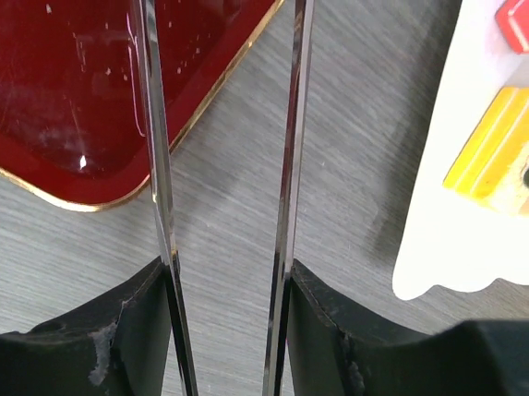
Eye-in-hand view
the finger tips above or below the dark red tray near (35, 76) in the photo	Below.
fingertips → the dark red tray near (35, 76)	10.8 centimeters.
